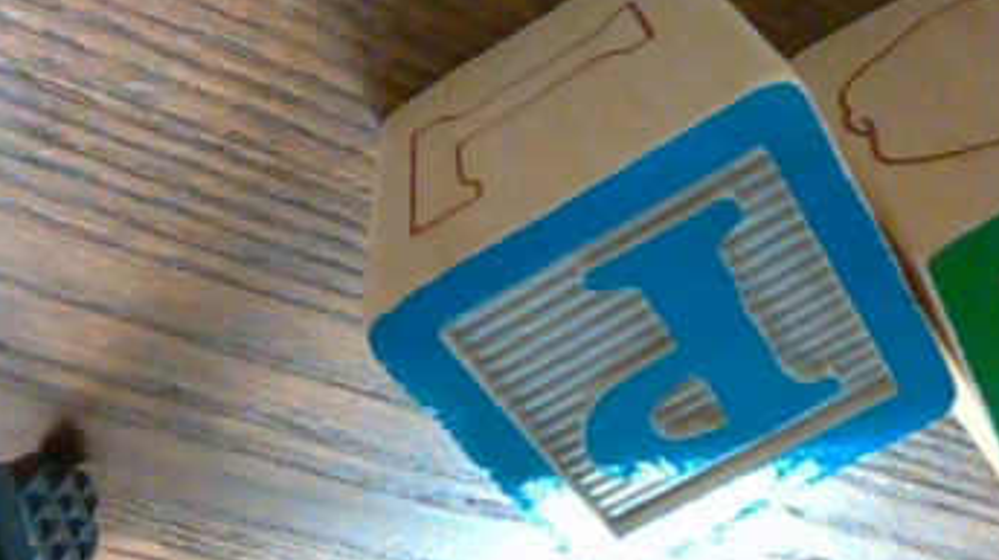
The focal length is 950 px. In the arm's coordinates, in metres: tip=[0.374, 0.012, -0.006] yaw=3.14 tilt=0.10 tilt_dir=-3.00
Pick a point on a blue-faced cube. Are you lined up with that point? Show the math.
Blue-faced cube: pixel (666, 352)
Going straight down, the gripper lands at: (533, 446)
Error right in the image ≈ 0.006 m
Error up in the image ≈ 0.036 m
Image right, in the arm's axes = (cos(yaw), sin(yaw)) = (cos(3.14), sin(3.14)) = (-1.000, 0.002)
Image up, in the arm's axes = (-sin(yaw), cos(yaw)) = (-0.002, -1.000)
Move = error right × image right + error up × image up = 0.006 × (-1.000, 0.002) + 0.036 × (-0.002, -1.000) = (-0.006, -0.036) m
Target = tip + move = (0.374, 0.012) + (-0.006, -0.036) = (0.368, -0.024) m
Distance to move = √((-0.006)² + (-0.036)²) = 0.036 m
Lined up (within 0.02 m)? 0.036 ≥ 0.02, so no
